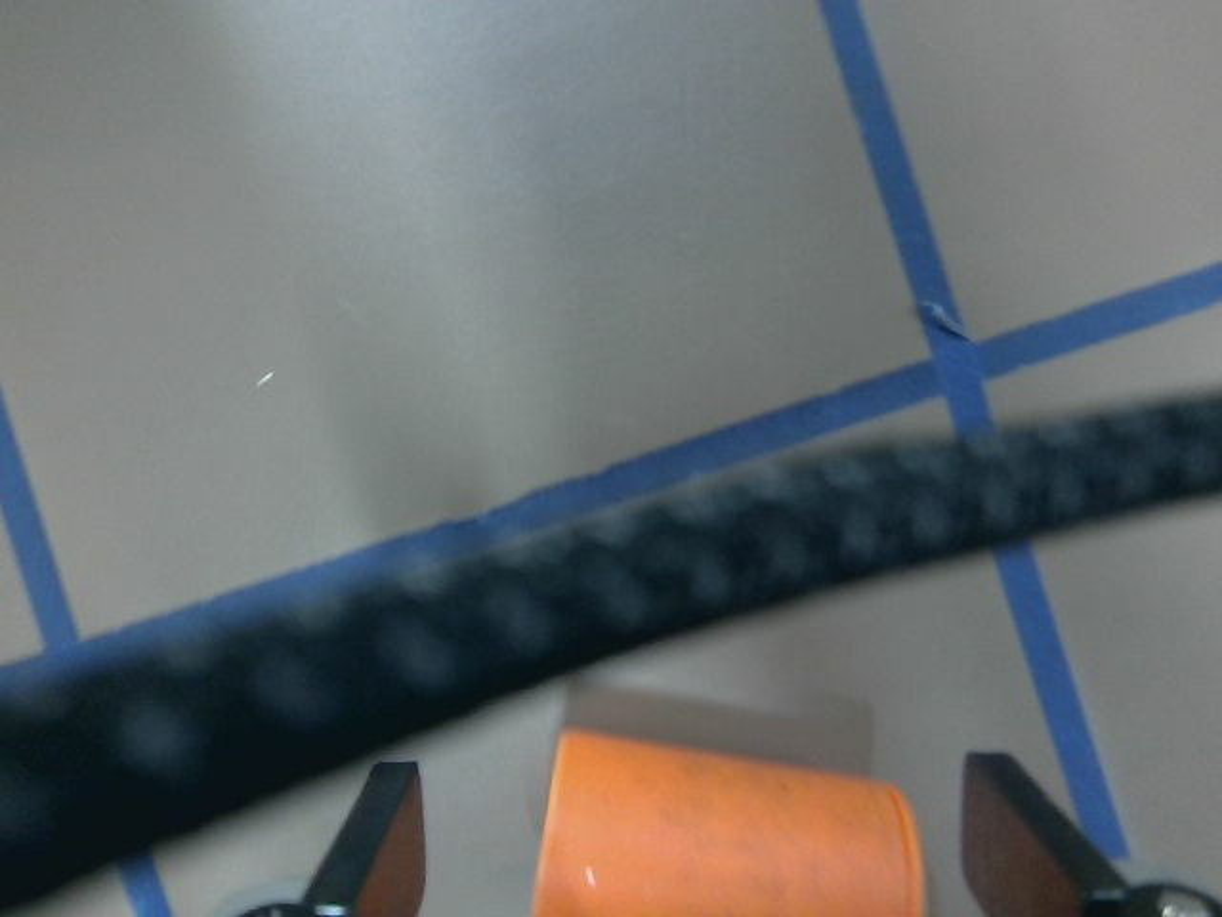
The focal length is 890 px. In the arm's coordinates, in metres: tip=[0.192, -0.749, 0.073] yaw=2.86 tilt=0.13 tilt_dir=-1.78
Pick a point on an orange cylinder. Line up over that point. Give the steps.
Orange cylinder: at (726, 831)
Spot straight below the gripper: (669, 688)
Gap right in the picture ≈ 0.010 m
Gap up in the picture ≈ -0.021 m
Picture right, in the arm's axes = (cos(yaw), sin(yaw)) = (cos(2.86), sin(2.86)) = (-0.961, 0.278)
Picture up, in the arm's axes = (-sin(yaw), cos(yaw)) = (-0.278, -0.961)
Move = gap right × picture right + gap up × picture up = 0.010 × (-0.961, 0.278) + (-0.021) × (-0.278, -0.961) = (-0.004, 0.023) m
Goal = tip + move = (0.192, -0.749) + (-0.004, 0.023) = (0.188, -0.726) m
Distance to move = √((-0.004)² + 0.023²) = 0.023 m
Already lined up (within 0.02 m)? 0.023 ≥ 0.02, so no
